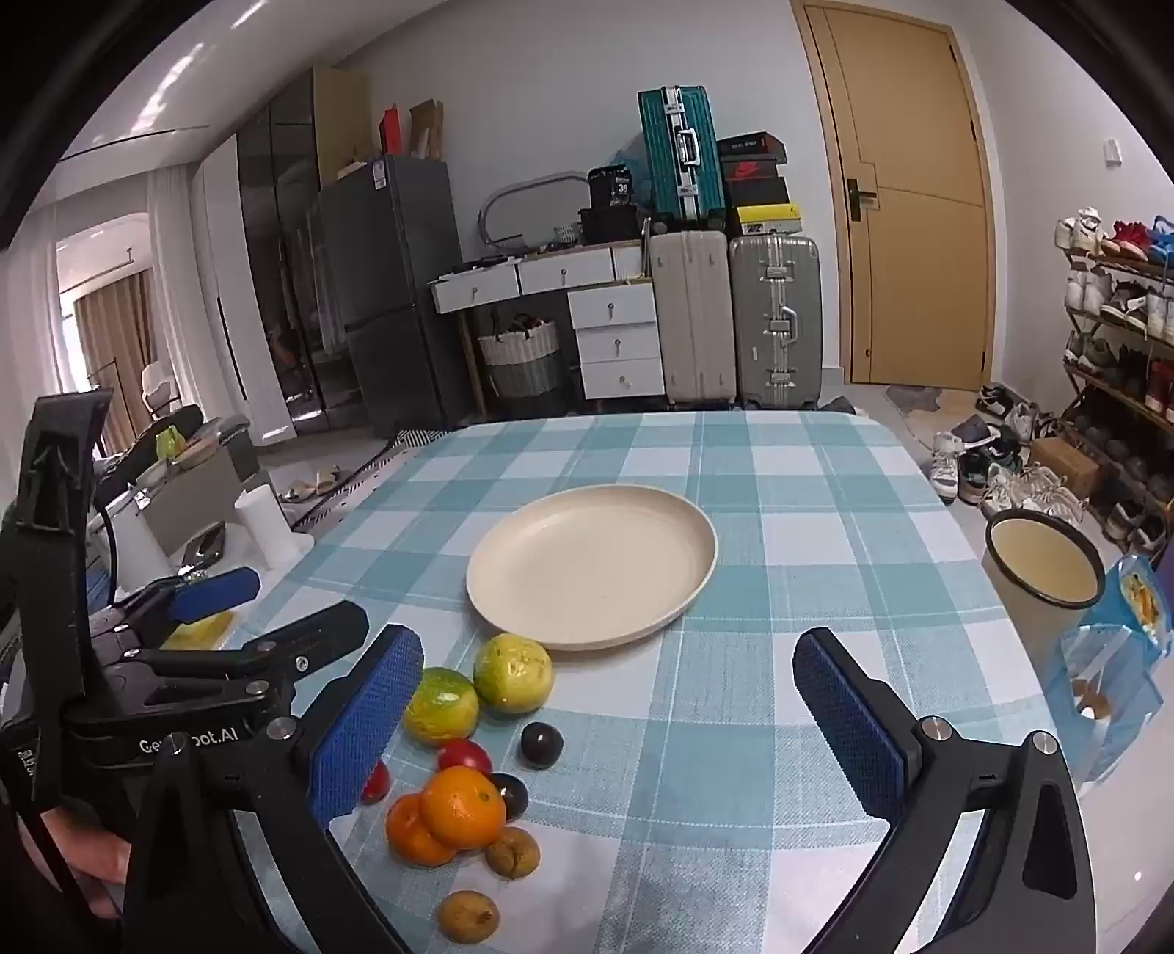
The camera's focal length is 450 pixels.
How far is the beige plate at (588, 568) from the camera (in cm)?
37.5
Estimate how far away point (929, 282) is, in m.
1.840
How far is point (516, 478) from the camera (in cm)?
57.8
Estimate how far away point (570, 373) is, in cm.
224.4
